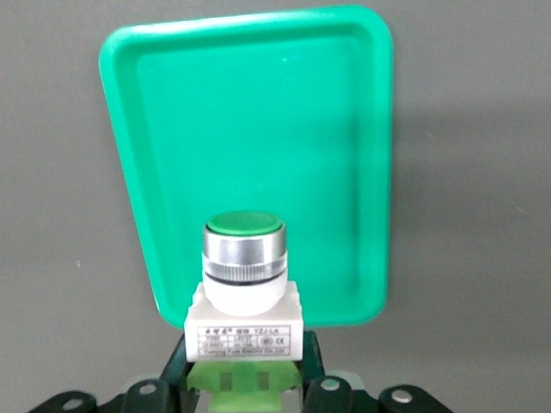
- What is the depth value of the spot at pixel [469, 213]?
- It's roughly 44 cm from the lens.
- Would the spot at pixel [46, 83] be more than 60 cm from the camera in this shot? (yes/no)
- No.
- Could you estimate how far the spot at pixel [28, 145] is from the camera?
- Around 43 cm.
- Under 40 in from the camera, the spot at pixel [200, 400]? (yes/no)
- Yes.
